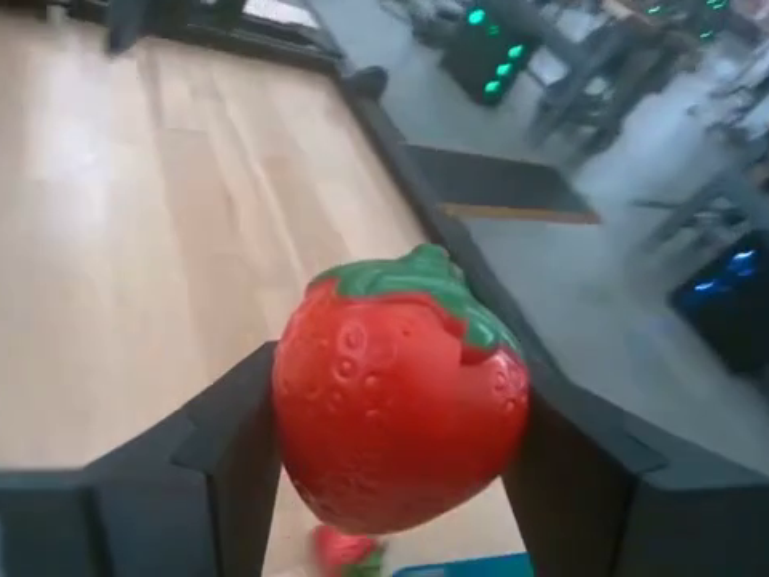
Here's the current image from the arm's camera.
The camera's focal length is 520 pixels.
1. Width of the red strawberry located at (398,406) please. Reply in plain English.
To grasp the red strawberry located at (398,406), the gripper must open about 0.04 m.
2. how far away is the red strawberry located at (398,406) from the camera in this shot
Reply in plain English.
The z-distance from the camera to the red strawberry located at (398,406) is 0.08 m.
